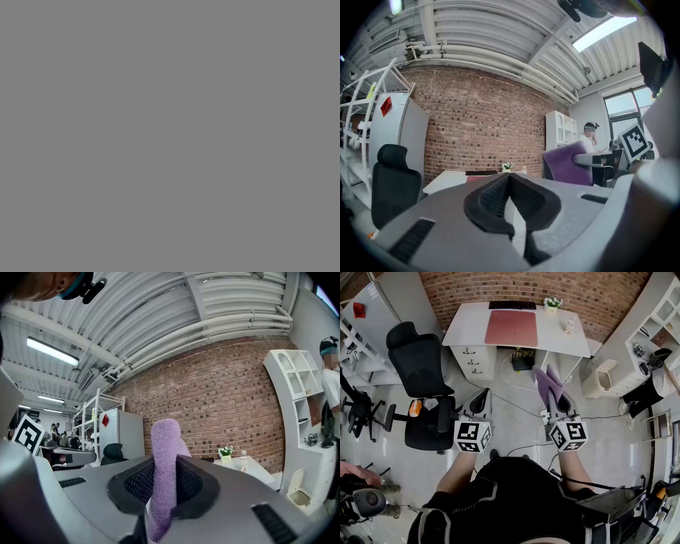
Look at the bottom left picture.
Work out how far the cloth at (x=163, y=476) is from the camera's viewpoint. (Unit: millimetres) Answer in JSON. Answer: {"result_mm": 81}
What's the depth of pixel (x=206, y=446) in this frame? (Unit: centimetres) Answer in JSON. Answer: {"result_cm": 104.7}
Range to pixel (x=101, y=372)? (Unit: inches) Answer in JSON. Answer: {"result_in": 69.5}
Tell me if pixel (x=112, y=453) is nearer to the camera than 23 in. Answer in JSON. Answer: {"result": false}
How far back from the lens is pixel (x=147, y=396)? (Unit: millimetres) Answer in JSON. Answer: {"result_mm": 1602}
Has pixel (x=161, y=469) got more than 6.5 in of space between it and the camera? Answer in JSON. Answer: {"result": false}
